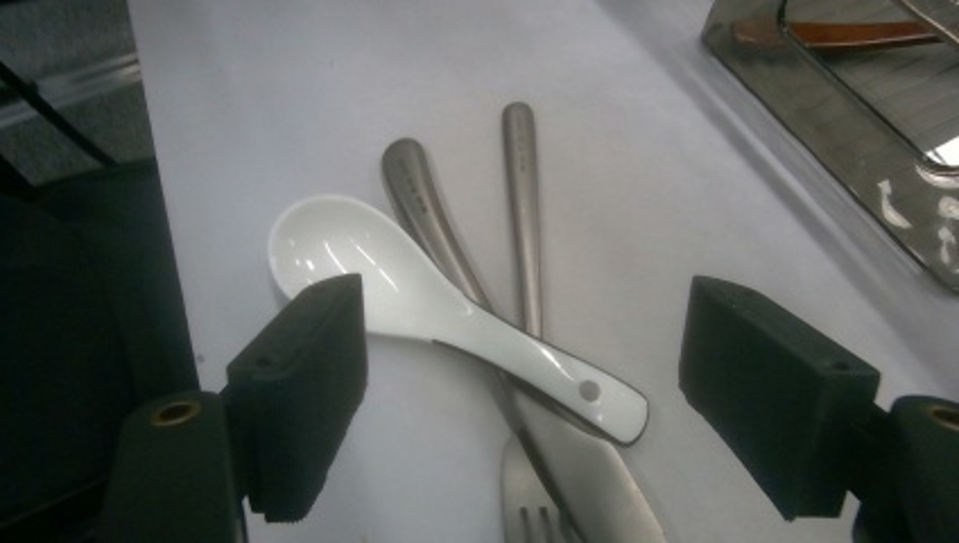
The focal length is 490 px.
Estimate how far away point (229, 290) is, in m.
0.180
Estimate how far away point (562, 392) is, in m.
0.146
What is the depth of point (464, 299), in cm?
16.0
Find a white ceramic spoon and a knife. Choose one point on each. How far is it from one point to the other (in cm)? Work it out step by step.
White ceramic spoon: pixel (333, 238), depth ≈ 17.6 cm
Knife: pixel (577, 460), depth ≈ 14.4 cm
Difference across the image ≈ 10.5 cm
Depth difference = 17.6 − 14.4 = 3.2 cm
Total distance = √(difference across the image² + depth difference²) = √(10.5² + 3.2²) = 11.0 cm
